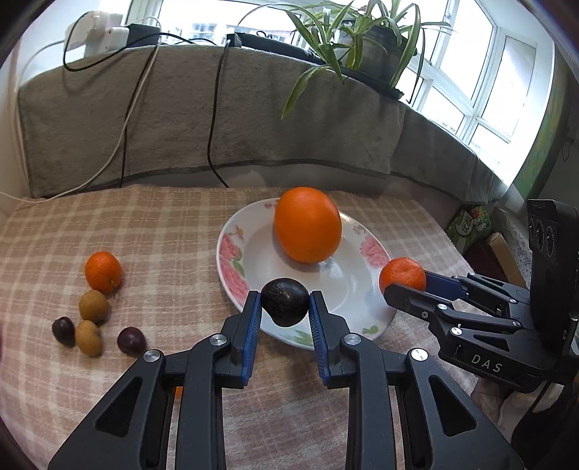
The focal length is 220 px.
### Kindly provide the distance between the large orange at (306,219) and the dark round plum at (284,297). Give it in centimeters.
9.8 centimetres

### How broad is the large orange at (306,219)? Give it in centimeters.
6.4 centimetres

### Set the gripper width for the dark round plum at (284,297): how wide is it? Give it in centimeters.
2.4 centimetres

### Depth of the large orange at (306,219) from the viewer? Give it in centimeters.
19.5 centimetres

